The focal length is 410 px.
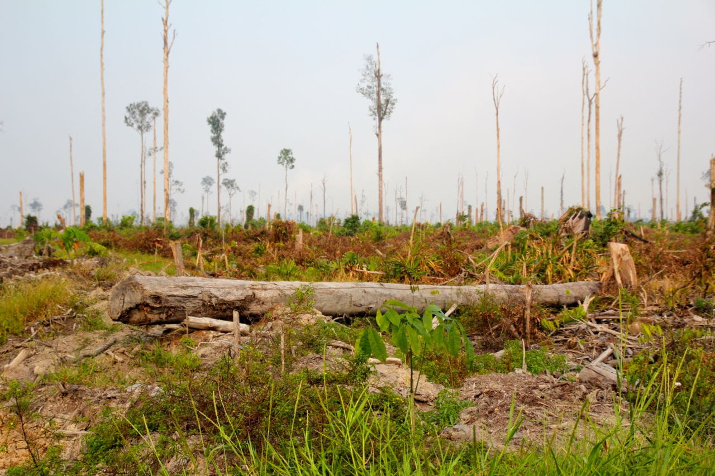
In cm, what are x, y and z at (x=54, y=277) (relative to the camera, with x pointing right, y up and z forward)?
(-534, -70, 722)

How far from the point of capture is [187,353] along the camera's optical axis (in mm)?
4703

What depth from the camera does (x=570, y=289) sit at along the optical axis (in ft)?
22.5

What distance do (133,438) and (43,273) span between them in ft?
21.2

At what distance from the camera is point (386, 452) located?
6.46ft

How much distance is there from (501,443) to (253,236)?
1021 cm

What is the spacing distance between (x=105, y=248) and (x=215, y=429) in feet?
28.3

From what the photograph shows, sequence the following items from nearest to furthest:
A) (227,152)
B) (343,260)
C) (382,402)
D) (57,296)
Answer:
1. (382,402)
2. (57,296)
3. (343,260)
4. (227,152)

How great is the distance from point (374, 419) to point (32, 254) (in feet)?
35.6

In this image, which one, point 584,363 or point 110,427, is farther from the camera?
point 584,363

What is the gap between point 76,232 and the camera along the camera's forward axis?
8438 mm

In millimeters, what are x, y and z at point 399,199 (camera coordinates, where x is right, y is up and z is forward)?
(7120, 6507, 69188)

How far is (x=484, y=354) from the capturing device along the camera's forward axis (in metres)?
5.06

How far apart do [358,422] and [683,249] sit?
32.3 ft

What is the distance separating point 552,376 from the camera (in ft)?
14.0

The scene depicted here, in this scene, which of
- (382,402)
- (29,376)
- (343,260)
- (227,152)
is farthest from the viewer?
(227,152)

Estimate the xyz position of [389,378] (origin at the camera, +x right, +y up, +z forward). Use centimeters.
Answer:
(31, -136, 396)

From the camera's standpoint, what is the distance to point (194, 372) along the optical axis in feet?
12.7

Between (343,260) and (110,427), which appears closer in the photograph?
(110,427)

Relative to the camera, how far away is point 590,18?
21094 millimetres

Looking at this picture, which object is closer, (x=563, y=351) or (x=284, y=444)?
(x=284, y=444)

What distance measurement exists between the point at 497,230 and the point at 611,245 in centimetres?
791

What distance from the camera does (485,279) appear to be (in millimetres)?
6988
